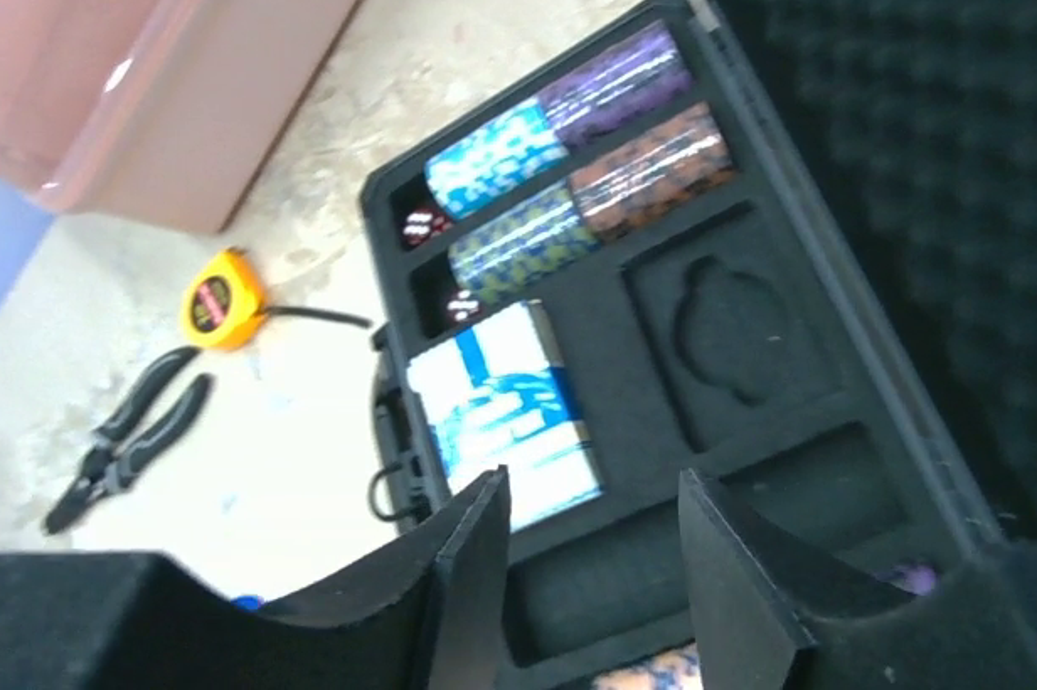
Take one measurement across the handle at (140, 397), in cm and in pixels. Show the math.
Actual size ~ 9.5 cm
Edge pixels: (100, 447), (182, 347)
Apparent size = sqrt((182 - 100)**2 + (447 - 347)**2) = 129 px
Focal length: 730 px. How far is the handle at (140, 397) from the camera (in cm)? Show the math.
Depth = focal length * actual size / apparent size = 730 * 9.5 / 129 = 53.8 cm
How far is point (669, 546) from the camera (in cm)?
31.3
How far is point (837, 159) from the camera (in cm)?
30.3
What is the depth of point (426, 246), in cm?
38.1
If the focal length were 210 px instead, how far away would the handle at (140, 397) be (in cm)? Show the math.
Depth = focal length * actual size / apparent size = 210 * 9.5 / 129 = 15.5 cm
